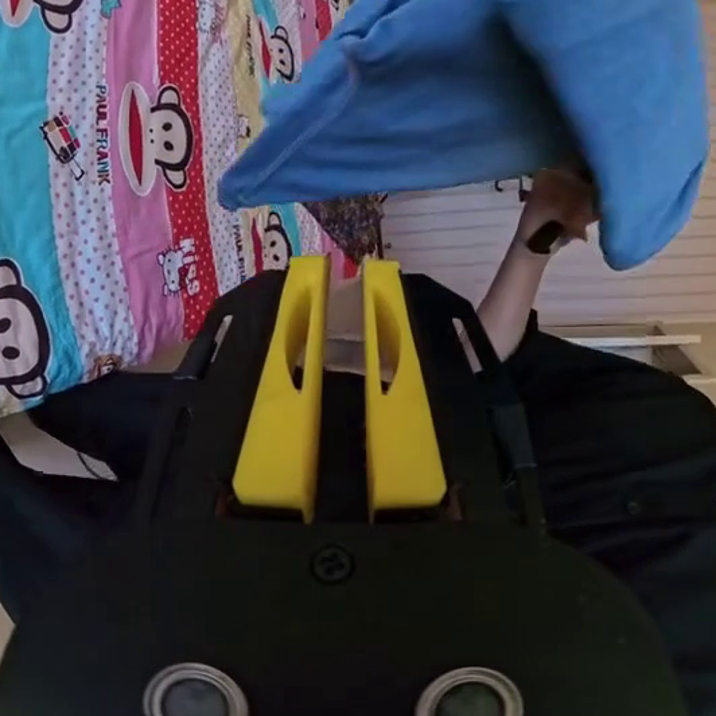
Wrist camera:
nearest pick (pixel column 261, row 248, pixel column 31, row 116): pixel column 31, row 116
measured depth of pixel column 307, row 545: 0.057 m
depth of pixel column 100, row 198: 0.520 m
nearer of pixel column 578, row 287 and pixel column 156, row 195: pixel column 156, row 195
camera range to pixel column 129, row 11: 0.440 m
